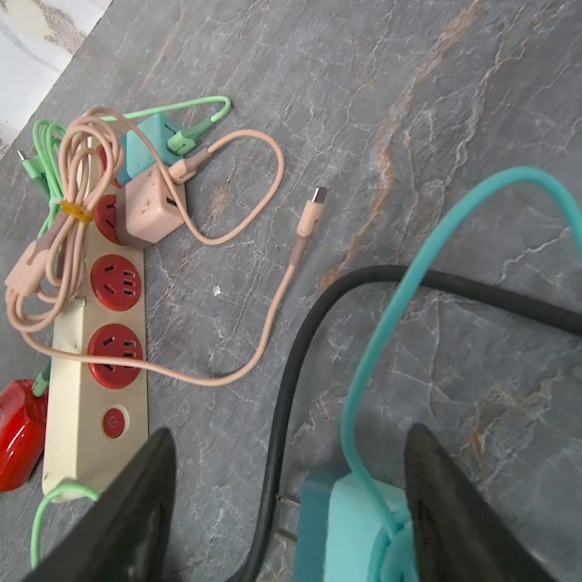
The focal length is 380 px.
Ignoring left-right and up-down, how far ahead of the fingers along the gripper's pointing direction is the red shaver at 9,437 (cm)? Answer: Approx. 11 cm.
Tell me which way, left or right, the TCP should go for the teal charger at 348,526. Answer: Right.
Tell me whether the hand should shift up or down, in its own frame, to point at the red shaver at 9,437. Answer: Down.
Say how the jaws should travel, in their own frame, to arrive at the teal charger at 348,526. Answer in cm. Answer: Right by 2 cm, down by 6 cm, forward by 1 cm.
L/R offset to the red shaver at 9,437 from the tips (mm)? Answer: Left by 194 mm.
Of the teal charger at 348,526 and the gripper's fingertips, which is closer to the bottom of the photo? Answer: The teal charger at 348,526.
